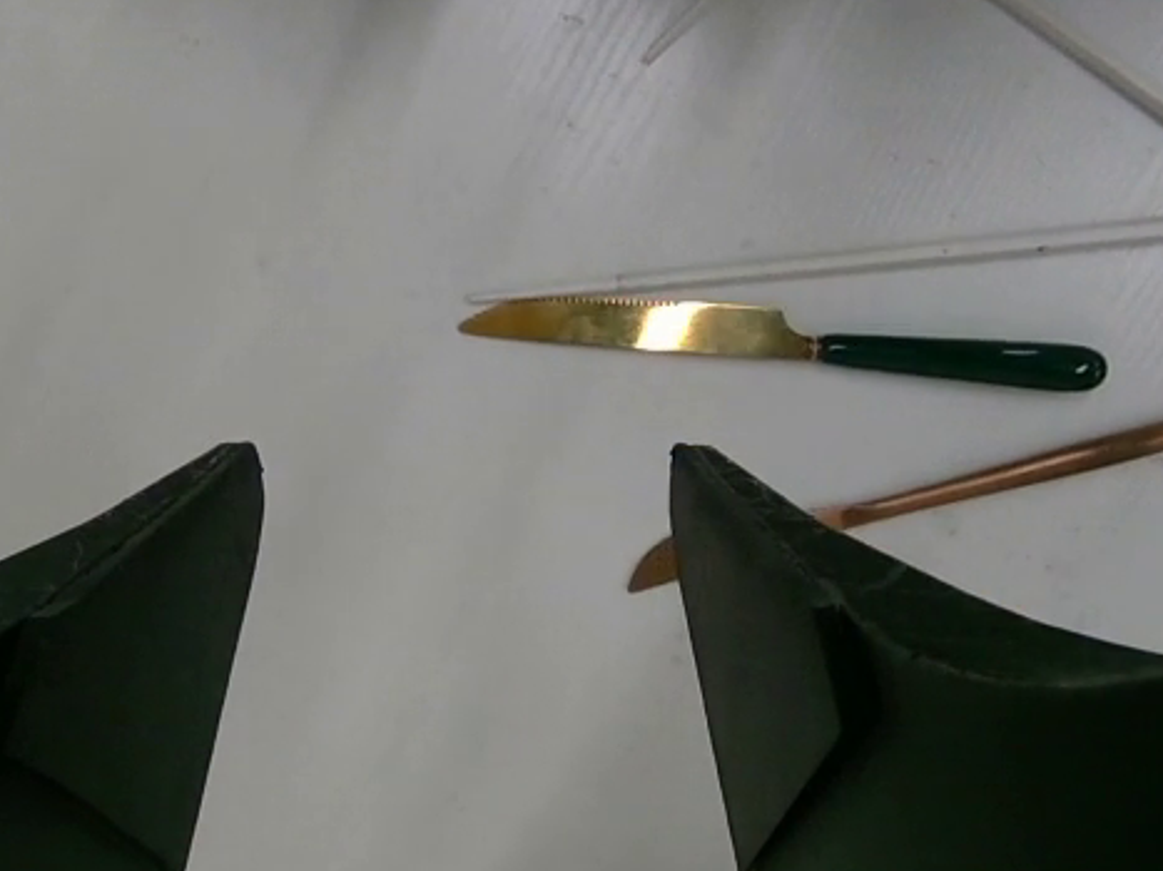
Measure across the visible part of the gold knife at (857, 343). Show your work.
Physical size ≈ 19.1 cm
Edge pixels: (486, 308), (1106, 368)
Apparent size = sqrt((1106 - 486)^2 + (368 - 308)^2) = 623 px
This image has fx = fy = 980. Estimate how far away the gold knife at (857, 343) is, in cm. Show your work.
Depth = focal length * physical size / apparent size = 980 * 19.1 / 623 = 30.0 cm
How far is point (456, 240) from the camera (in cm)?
32.7
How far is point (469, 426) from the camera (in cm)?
33.0
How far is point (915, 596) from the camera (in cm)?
8.6
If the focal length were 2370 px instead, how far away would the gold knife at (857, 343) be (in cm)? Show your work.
Depth = focal length * physical size / apparent size = 2370 * 19.1 / 623 = 72.7 cm
